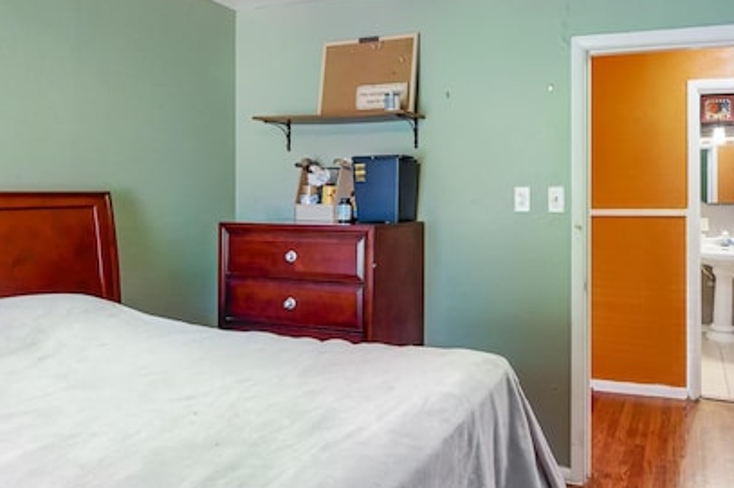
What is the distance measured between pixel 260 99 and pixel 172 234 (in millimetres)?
805

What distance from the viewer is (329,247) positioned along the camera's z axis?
8.17 feet

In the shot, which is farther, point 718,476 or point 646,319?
point 646,319

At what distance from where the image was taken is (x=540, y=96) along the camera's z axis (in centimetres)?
244

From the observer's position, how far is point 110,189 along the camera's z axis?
2557 millimetres

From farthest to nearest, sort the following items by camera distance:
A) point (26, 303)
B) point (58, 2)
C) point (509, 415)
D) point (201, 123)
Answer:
point (201, 123) → point (58, 2) → point (26, 303) → point (509, 415)

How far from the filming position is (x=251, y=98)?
3105mm

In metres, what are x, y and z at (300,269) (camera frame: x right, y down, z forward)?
(-0.27, 0.10, 2.57)

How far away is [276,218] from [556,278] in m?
1.42

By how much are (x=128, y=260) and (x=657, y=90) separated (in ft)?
9.65

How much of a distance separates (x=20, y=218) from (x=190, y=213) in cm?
82

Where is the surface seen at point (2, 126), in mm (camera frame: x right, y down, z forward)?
(-1235, -412, 2194)

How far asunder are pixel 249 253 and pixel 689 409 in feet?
8.26

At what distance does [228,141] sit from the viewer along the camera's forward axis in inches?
123

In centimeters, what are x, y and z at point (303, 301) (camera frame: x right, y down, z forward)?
(-25, 23, 257)

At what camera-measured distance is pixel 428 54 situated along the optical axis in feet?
8.68

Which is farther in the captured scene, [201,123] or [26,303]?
[201,123]

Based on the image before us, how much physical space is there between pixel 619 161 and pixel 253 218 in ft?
7.12

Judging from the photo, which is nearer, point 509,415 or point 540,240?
point 509,415

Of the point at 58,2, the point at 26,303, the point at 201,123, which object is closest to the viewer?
the point at 26,303

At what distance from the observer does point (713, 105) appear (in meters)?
4.40

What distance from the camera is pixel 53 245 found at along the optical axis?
2269 mm

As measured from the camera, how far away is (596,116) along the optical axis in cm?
350
